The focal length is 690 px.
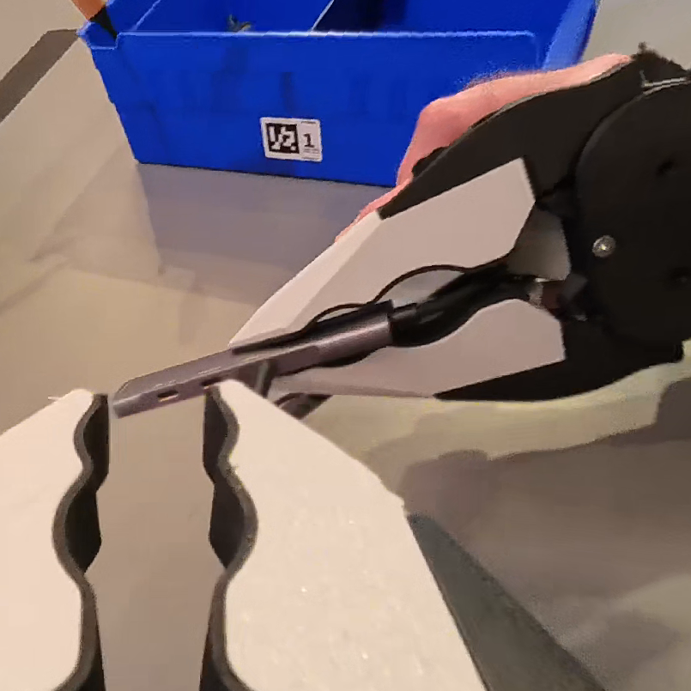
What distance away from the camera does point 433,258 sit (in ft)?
0.769

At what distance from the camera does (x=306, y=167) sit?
506 millimetres

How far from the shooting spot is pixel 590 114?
227 mm

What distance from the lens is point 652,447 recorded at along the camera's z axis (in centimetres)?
35.8

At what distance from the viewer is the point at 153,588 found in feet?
0.983
